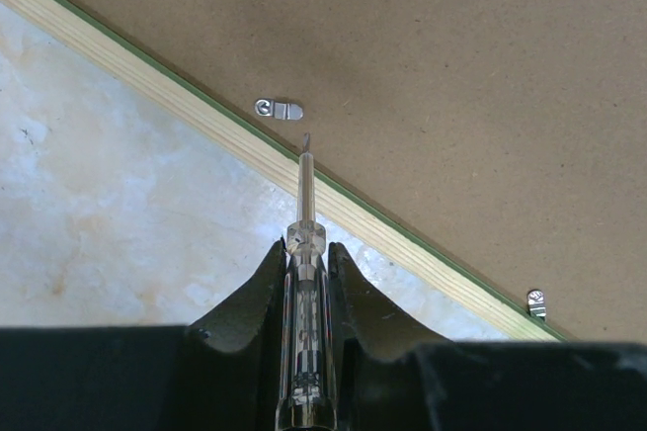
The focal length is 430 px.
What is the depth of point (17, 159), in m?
0.238
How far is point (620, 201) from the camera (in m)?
0.205
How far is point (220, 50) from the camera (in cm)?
19.5
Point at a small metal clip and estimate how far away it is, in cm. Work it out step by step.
Location: (267, 107)
Edge pixels: (254, 105), (302, 114)
Size in the image = √((302 − 254)² + (114 − 105)²) = 49 px
True size ≈ 2.3 cm
Depth = focal length × true size / size in the image = 430 × 2.3 / 49 = 20.2 cm
